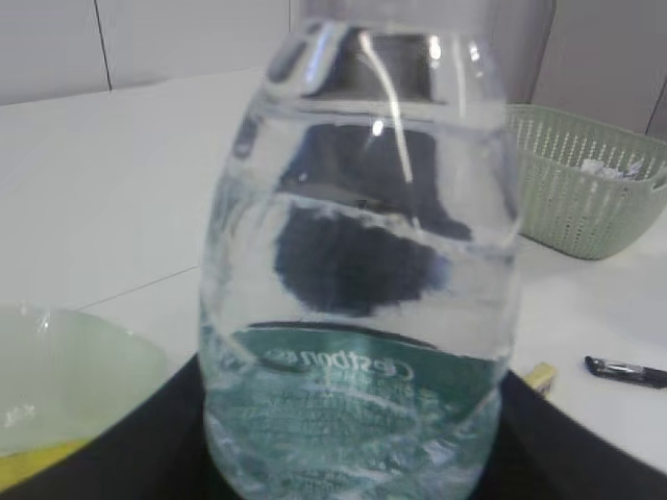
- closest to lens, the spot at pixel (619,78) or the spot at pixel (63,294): The spot at pixel (63,294)
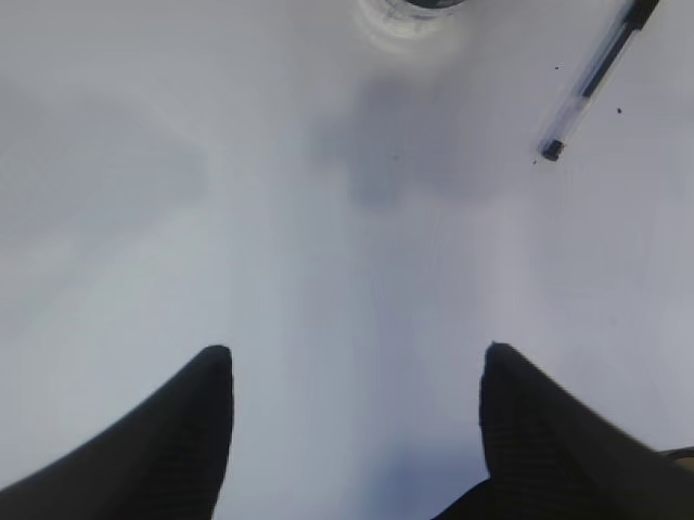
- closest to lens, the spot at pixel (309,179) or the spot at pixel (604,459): The spot at pixel (604,459)
